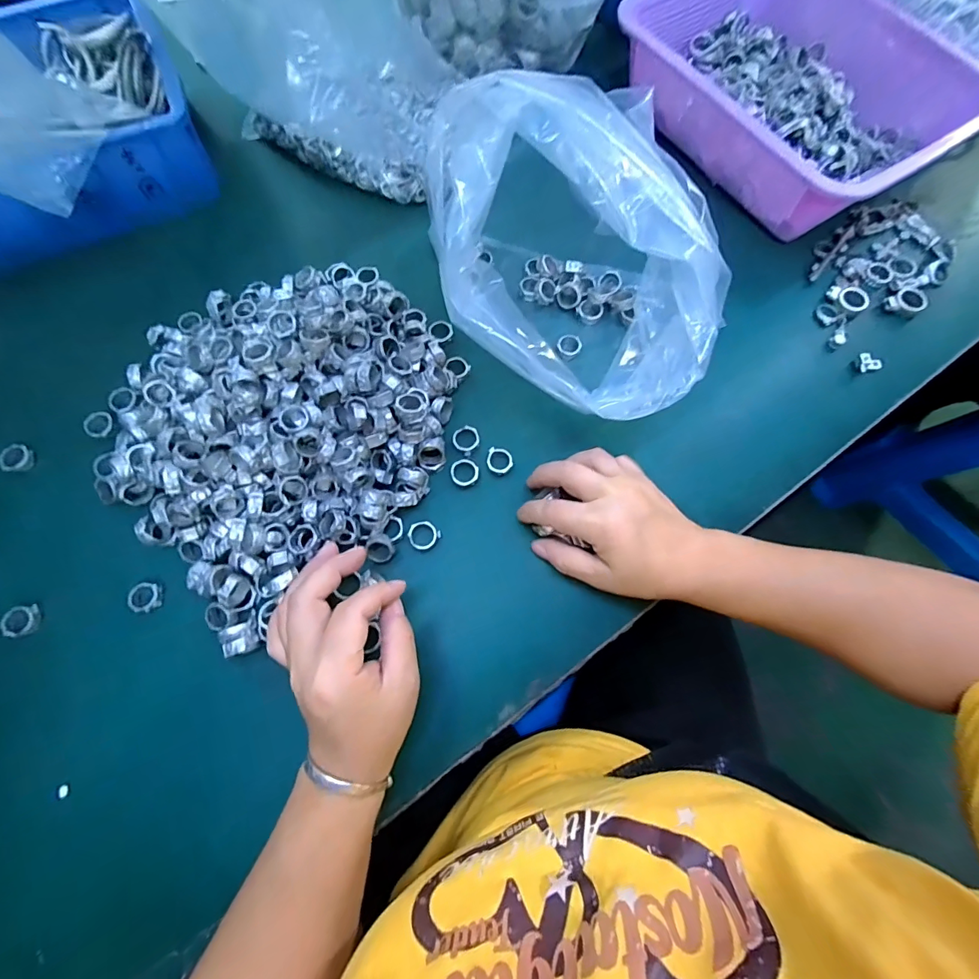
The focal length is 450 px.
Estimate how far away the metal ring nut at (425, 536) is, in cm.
34.5
